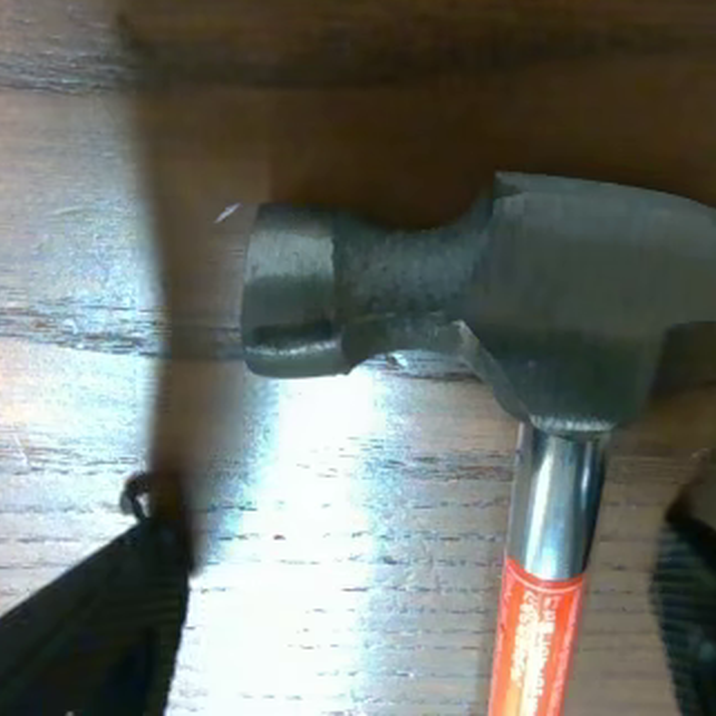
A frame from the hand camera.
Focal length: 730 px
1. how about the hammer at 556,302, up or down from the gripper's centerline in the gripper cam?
Up.
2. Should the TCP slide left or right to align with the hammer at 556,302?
Right.
